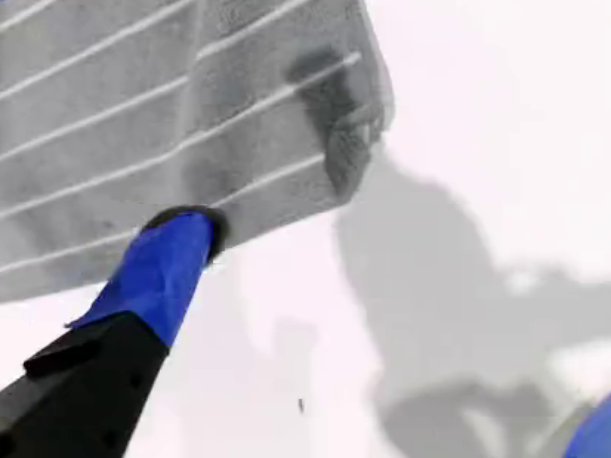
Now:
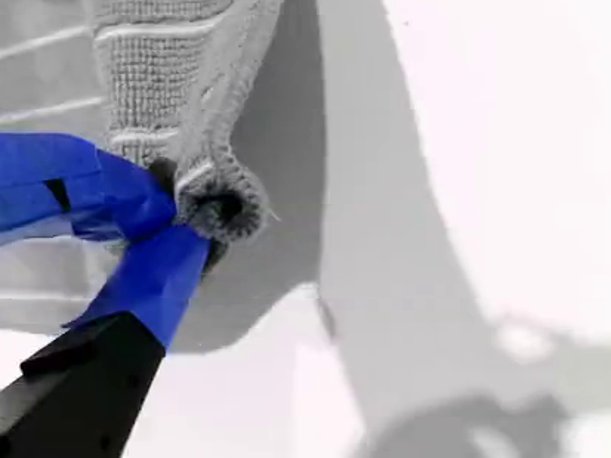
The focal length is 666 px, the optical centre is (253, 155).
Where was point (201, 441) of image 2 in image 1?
[219, 388]
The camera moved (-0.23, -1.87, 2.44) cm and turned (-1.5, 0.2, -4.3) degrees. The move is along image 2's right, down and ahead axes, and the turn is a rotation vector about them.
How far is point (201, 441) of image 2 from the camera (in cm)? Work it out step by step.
Match in image 1: (219, 388)
Lens distortion: small
With the camera's turn undone = (219, 388) rotated by (1.5, -0.2, 4.3) degrees = (200, 365)
Disparity in y = 365 - 441 = -76 px
Pixels from centre = 365 - 155 = 210 px
Depth = (focal length × move down - pixels from centre × move ahead) / disparity = (666 × (-1.87) - 210 × 2.44) / (-76) = (-1245.42 - 512.4) / (-76) = -1757.82 / (-76) = 23.1 cm
